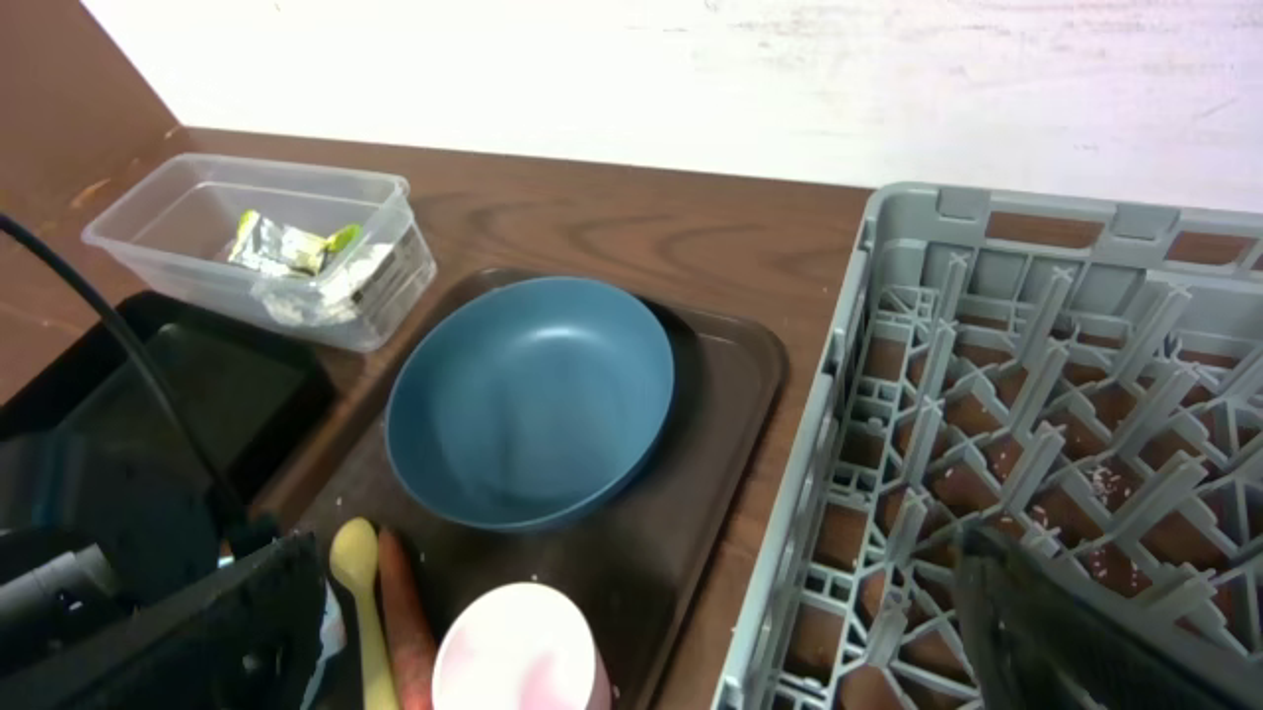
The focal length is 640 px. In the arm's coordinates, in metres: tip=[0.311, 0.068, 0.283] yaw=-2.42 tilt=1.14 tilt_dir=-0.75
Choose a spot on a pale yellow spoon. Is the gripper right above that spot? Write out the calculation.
Pale yellow spoon: at (352, 555)
Spot straight below the gripper: below the image
Offset right in the image ~ -0.246 m
Offset up in the image ~ 0.135 m
Image right, in the arm's axes = (cos(yaw), sin(yaw)) = (cos(-2.42), sin(-2.42)) = (-0.751, -0.661)
Image up, in the arm's axes = (-sin(yaw), cos(yaw)) = (0.661, -0.751)
Move = offset right * image right + offset up * image up = -0.246 * (-0.751, -0.661) + 0.135 * (0.661, -0.751) = (0.274, 0.061) m
Goal = tip + move = (0.311, 0.068) + (0.274, 0.061) = (0.585, 0.129) m
Distance to move = sqrt(0.274**2 + 0.061**2) = 0.281 m
Lined up (within 0.02 m)? 0.281 >= 0.02, so no
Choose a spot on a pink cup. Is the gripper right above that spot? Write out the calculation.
Pink cup: at (520, 659)
Spot straight below the gripper: below the image
Offset right in the image ~ -0.093 m
Offset up in the image ~ 0.046 m
Image right, in the arm's axes = (cos(yaw), sin(yaw)) = (cos(-2.42), sin(-2.42)) = (-0.751, -0.661)
Image up, in the arm's axes = (-sin(yaw), cos(yaw)) = (0.661, -0.751)
Move = offset right * image right + offset up * image up = -0.093 * (-0.751, -0.661) + 0.046 * (0.661, -0.751) = (0.100, 0.027) m
Goal = tip + move = (0.311, 0.068) + (0.100, 0.027) = (0.411, 0.095) m
Distance to move = sqrt(0.100**2 + 0.027**2) = 0.104 m
Lined up (within 0.02 m)? 0.104 >= 0.02, so no
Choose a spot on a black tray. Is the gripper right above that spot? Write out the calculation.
Black tray: at (624, 561)
Spot straight below the gripper: below the image
Offset right in the image ~ -0.063 m
Offset up in the image ~ 0.122 m
Image right, in the arm's axes = (cos(yaw), sin(yaw)) = (cos(-2.42), sin(-2.42)) = (-0.751, -0.661)
Image up, in the arm's axes = (-sin(yaw), cos(yaw)) = (0.661, -0.751)
Move = offset right * image right + offset up * image up = -0.063 * (-0.751, -0.661) + 0.122 * (0.661, -0.751) = (0.128, -0.050) m
Goal = tip + move = (0.311, 0.068) + (0.128, -0.050) = (0.439, 0.018) m
Distance to move = sqrt(0.128**2 + (-0.050)**2) = 0.137 m
Lined up (within 0.02 m)? 0.137 >= 0.02, so no
